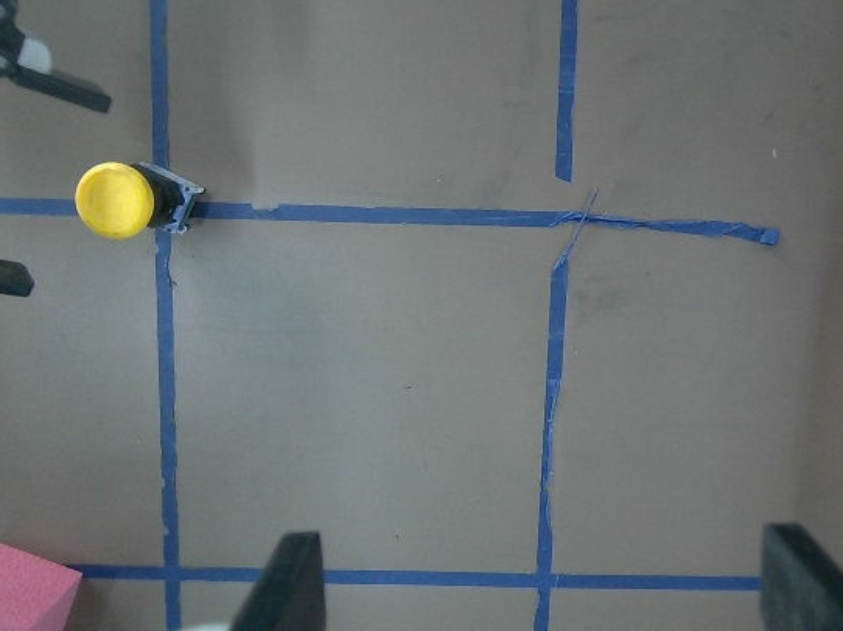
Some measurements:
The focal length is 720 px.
The remaining forward travel before the fingers are even with the pink cube is 10.1 inches.
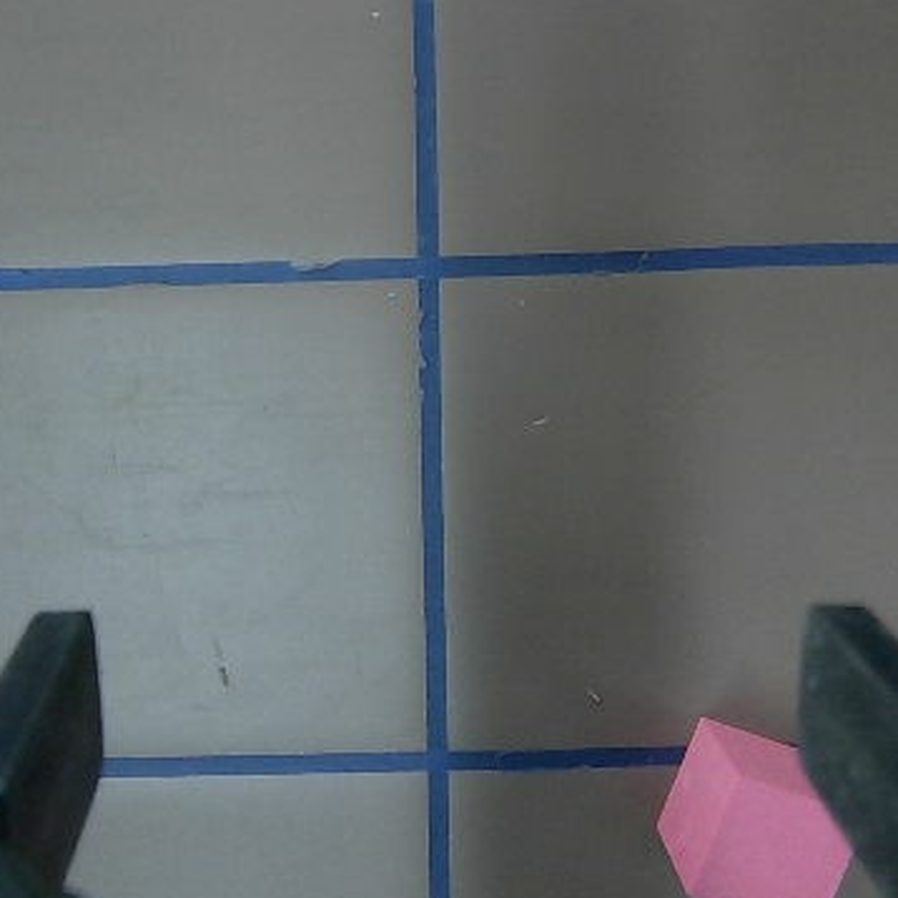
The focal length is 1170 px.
The remaining forward travel before the fingers are even with the pink cube at (753, 841) is 12.0 inches.
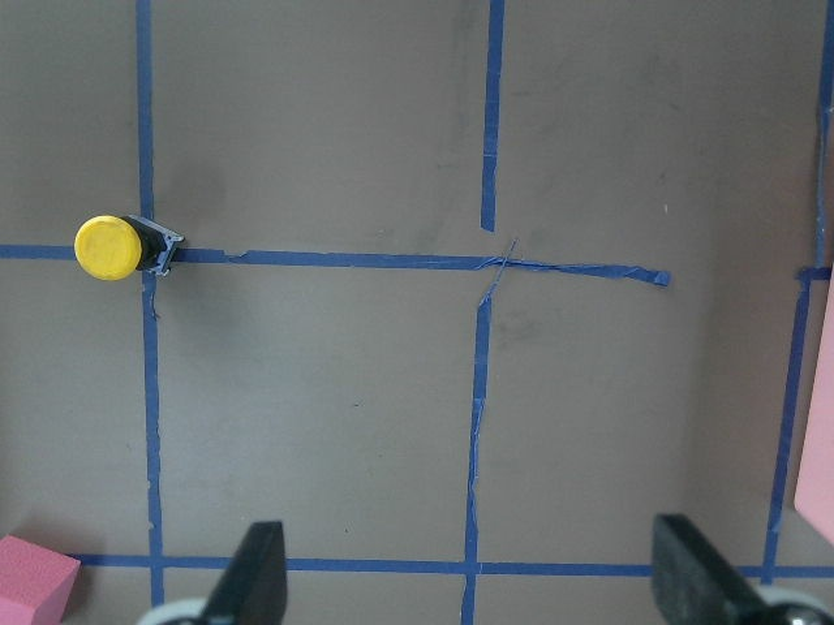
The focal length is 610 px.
The remaining forward travel before the fingers are even with the pink cube is 10.1 inches.
